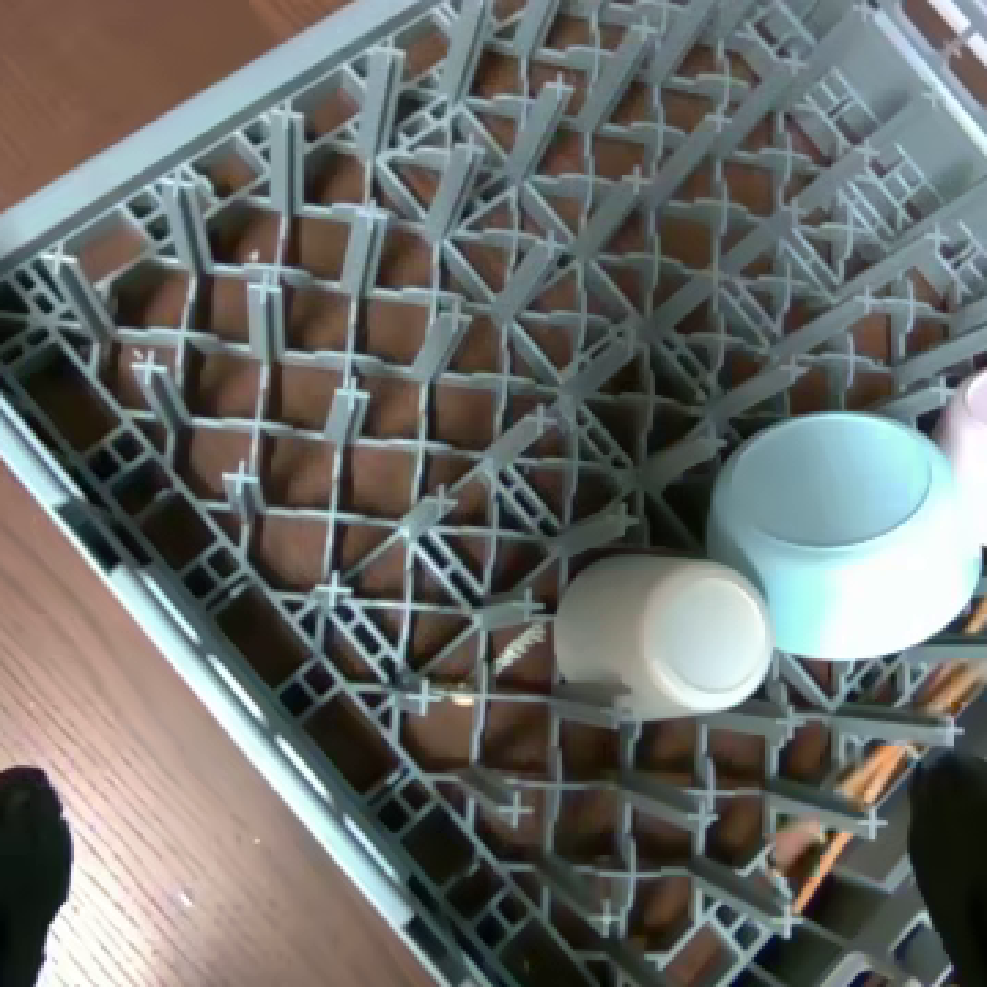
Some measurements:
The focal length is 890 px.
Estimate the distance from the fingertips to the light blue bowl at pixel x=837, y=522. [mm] approximately 312 mm
